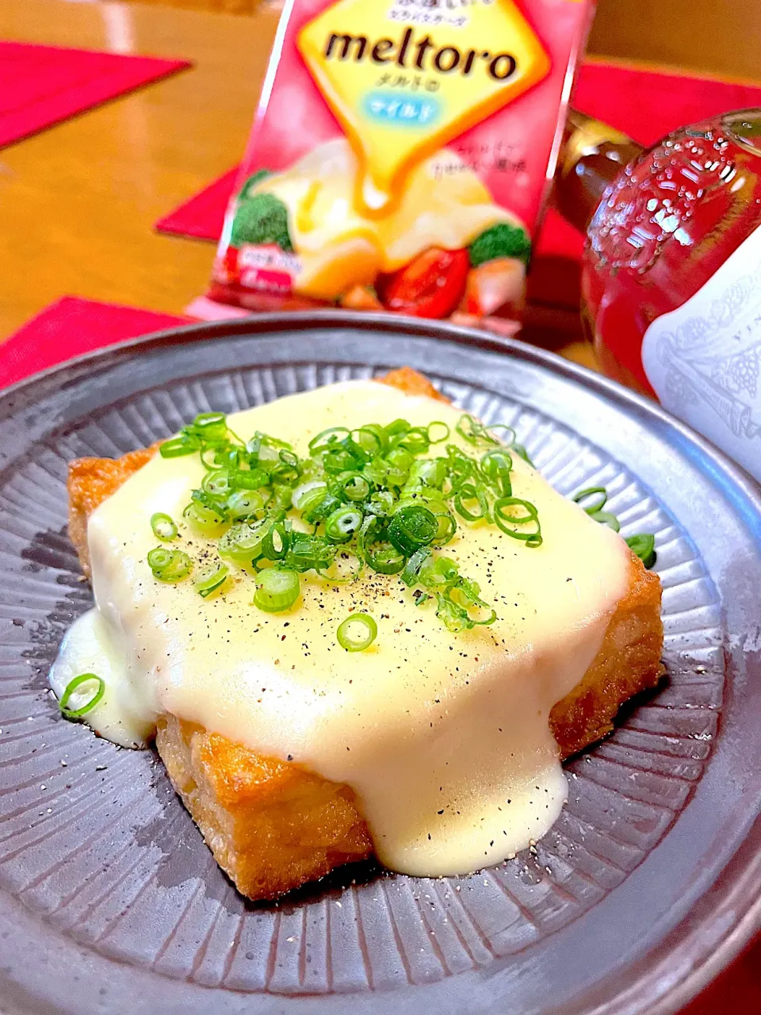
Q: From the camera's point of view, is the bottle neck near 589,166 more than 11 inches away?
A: Yes.
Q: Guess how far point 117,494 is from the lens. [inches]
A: 11.5 inches.
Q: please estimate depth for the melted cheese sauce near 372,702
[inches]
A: 9.6 inches.
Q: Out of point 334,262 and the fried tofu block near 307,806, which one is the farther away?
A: Point 334,262.
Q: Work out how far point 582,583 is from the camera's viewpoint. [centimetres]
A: 27.2 centimetres.
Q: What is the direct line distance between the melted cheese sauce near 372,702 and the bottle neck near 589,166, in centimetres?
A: 20.5 centimetres.
